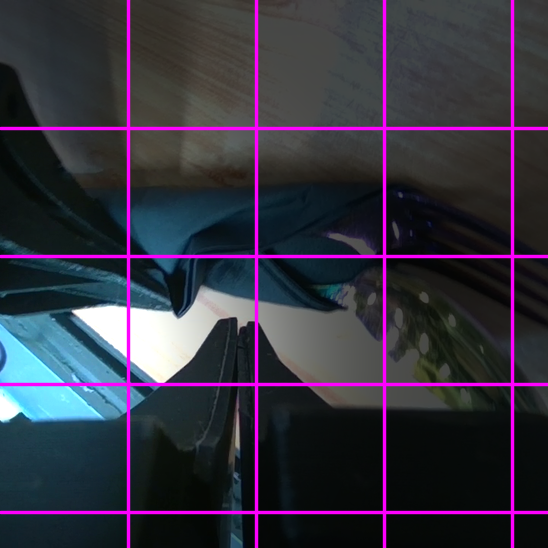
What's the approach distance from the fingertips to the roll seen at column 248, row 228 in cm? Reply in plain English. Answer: 2.9 centimeters forward.
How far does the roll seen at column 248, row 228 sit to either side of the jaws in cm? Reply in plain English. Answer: Just about 0.4 centimeters to the right.
